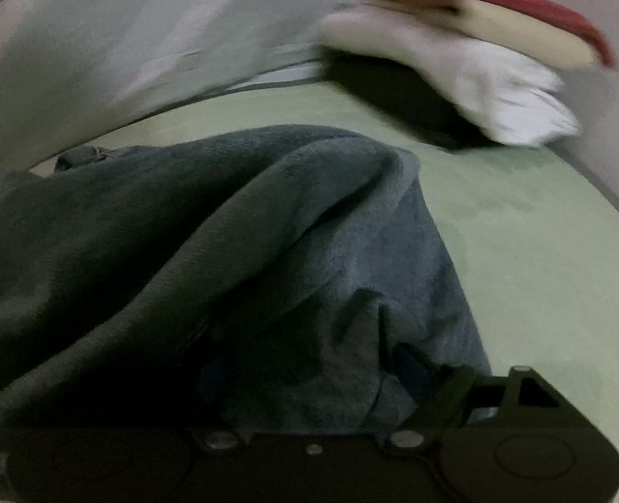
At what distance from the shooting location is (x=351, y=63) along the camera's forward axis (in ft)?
1.35

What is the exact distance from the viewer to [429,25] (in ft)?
0.78

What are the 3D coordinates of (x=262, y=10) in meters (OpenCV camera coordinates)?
(-0.064, -0.323, 0.328)

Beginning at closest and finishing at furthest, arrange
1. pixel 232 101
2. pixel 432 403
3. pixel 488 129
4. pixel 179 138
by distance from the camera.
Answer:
pixel 432 403 → pixel 488 129 → pixel 179 138 → pixel 232 101

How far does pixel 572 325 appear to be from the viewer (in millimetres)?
148

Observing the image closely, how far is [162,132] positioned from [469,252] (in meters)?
0.34

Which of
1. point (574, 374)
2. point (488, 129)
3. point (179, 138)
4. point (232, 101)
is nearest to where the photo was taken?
point (574, 374)

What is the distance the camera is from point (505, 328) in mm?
151

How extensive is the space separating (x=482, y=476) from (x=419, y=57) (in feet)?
1.09

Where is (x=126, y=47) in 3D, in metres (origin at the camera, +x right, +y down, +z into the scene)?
(-0.231, -0.261, 0.287)

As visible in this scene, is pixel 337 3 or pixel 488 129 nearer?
pixel 488 129

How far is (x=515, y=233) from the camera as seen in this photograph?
0.21 m

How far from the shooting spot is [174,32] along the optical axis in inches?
11.89

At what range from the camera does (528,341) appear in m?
0.14

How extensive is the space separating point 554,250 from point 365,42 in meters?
0.33

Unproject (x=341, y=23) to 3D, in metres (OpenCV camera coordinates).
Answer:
(0.043, -0.327, 0.363)

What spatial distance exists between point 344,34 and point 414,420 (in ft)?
1.50

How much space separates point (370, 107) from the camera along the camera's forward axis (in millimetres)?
366

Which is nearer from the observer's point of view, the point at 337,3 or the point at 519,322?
the point at 519,322

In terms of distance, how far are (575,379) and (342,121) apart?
0.32 m

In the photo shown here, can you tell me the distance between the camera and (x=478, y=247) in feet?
0.64

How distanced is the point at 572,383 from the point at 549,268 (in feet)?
0.30
